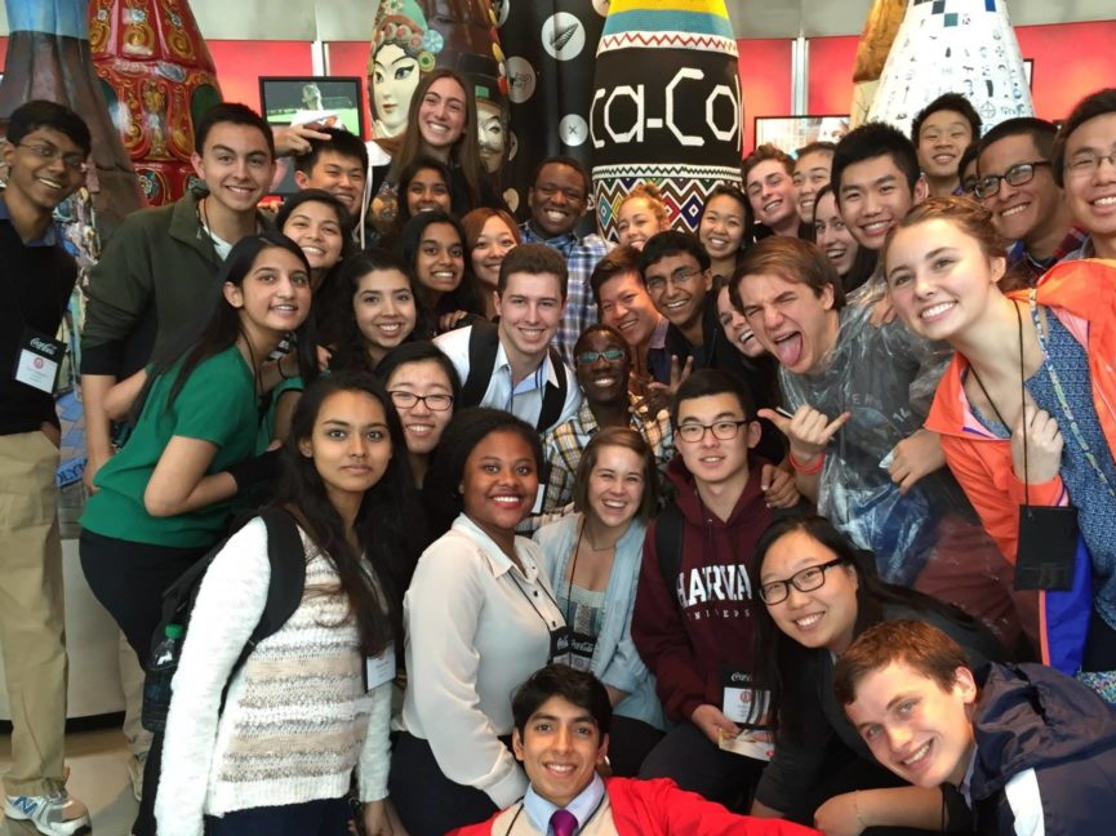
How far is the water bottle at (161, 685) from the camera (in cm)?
221.9
